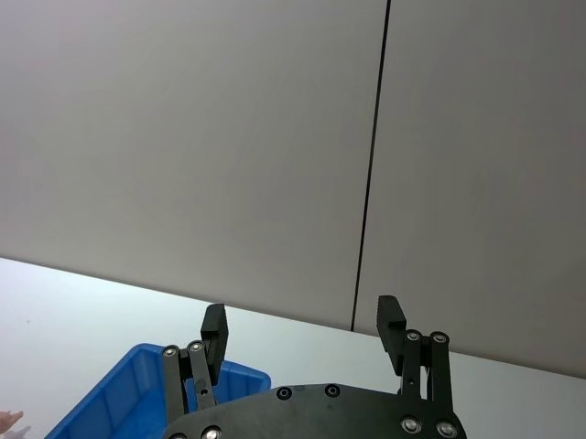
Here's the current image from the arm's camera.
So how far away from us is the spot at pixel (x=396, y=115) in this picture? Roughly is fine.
0.44m
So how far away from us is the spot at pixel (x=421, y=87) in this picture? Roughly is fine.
0.42m
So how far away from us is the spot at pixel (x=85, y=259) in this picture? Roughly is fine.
0.69m
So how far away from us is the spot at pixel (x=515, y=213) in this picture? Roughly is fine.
0.44m
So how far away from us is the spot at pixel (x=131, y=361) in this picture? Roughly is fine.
0.42m
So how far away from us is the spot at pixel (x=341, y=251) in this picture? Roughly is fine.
0.53m
